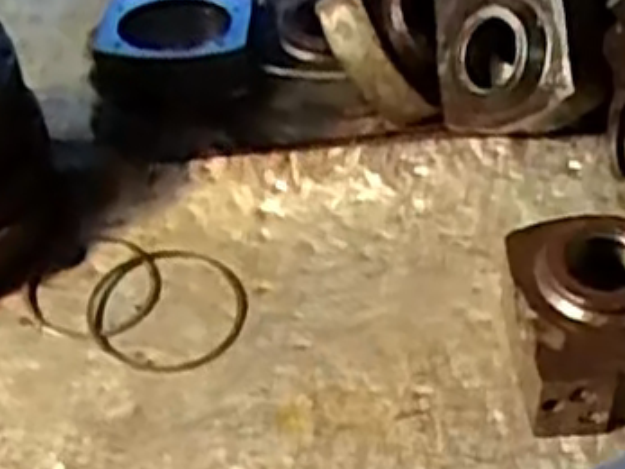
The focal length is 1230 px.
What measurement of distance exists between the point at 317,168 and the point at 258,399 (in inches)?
8.26

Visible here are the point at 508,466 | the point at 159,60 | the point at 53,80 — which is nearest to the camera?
the point at 508,466

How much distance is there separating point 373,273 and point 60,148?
12.69 inches

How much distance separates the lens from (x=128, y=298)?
3.332 ft

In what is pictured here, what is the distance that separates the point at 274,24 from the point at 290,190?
19.8 centimetres

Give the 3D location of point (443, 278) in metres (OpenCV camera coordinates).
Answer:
(0.105, 0.035, 0.985)

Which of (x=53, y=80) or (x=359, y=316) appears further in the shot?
(x=53, y=80)

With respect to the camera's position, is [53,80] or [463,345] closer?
[463,345]

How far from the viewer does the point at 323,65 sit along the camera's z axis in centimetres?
110.1

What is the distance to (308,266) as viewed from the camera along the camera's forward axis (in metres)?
1.021

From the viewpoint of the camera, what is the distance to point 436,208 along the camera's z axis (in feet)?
3.299

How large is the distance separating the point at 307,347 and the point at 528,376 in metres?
0.179

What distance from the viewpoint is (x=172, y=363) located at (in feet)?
3.182

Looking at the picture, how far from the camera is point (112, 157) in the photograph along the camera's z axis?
1.117 meters

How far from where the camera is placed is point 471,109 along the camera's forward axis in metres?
1.009

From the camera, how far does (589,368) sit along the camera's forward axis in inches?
34.24

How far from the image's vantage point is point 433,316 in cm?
97.1

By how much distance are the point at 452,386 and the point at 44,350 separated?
0.325 m

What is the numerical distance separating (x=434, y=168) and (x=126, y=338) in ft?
0.933

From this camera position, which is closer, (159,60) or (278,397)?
(278,397)

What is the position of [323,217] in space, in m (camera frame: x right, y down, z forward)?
(0.009, -0.014, 1.040)

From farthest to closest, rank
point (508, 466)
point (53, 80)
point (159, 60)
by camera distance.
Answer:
point (53, 80) > point (159, 60) > point (508, 466)

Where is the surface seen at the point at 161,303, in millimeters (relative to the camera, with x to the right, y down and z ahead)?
(-122, 56, 1001)
